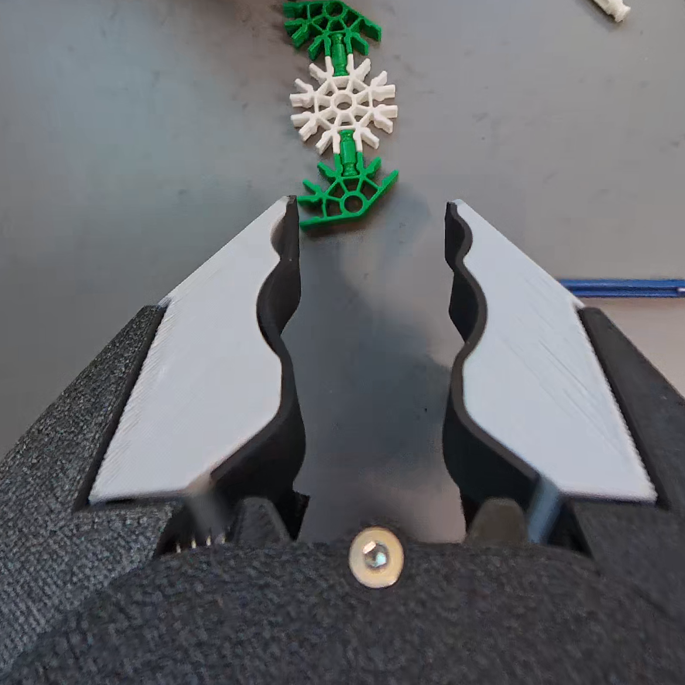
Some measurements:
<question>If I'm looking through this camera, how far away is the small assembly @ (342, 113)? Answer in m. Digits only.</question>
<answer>0.154</answer>
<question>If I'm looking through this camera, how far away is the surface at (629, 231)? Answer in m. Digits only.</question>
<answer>0.151</answer>
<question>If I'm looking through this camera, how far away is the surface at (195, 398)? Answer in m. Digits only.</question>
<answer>0.079</answer>
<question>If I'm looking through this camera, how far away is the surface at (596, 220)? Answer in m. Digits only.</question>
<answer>0.151</answer>
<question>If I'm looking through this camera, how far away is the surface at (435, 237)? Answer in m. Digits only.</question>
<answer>0.156</answer>
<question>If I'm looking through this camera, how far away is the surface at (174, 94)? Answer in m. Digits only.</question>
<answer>0.165</answer>
